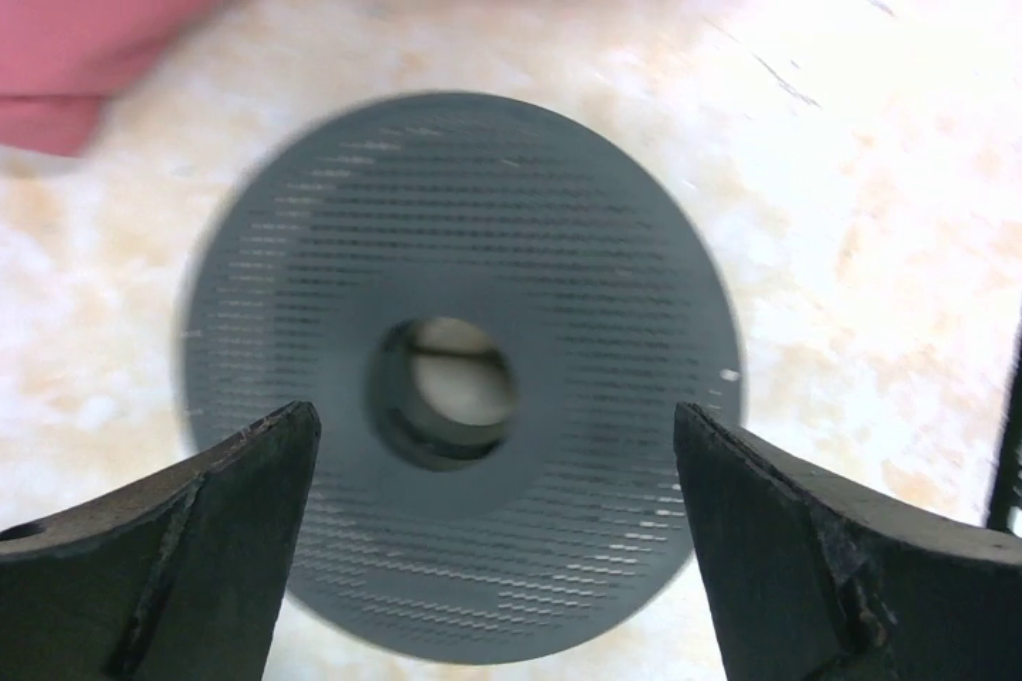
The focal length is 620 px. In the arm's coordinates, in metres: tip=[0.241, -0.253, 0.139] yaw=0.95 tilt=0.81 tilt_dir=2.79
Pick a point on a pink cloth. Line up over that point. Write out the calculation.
Pink cloth: at (4, 70)
Where the gripper would land: (539, 383)
Gap right in the picture ≈ -0.228 m
Gap up in the picture ≈ 0.121 m
Picture right, in the arm's axes = (cos(yaw), sin(yaw)) = (cos(0.95), sin(0.95)) = (0.582, 0.813)
Picture up, in the arm's axes = (-sin(yaw), cos(yaw)) = (-0.813, 0.582)
Move = gap right · picture right + gap up · picture up = -0.228 · (0.582, 0.813) + 0.121 · (-0.813, 0.582) = (-0.231, -0.115) m
Goal = tip + move = (0.241, -0.253) + (-0.231, -0.115) = (0.010, -0.368) m
Distance to move = √((-0.231)² + (-0.115)²) = 0.258 m
Lined up to begin with (within 0.02 m)? 0.258 ≥ 0.02, so no
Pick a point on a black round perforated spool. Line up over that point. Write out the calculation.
Black round perforated spool: at (447, 206)
Where the gripper would land: (539, 383)
Gap right in the picture ≈ -0.030 m
Gap up in the picture ≈ 0.058 m
Picture right, in the arm's axes = (cos(yaw), sin(yaw)) = (cos(0.95), sin(0.95)) = (0.582, 0.813)
Picture up, in the arm's axes = (-sin(yaw), cos(yaw)) = (-0.813, 0.582)
Move = gap right · picture right + gap up · picture up = -0.030 · (0.582, 0.813) + 0.058 · (-0.813, 0.582) = (-0.065, 0.009) m
Goal = tip + move = (0.241, -0.253) + (-0.065, 0.009) = (0.176, -0.244) m
Distance to move = √((-0.065)² + 0.009²) = 0.066 m
Lined up to begin with (within 0.02 m)? 0.066 ≥ 0.02, so no
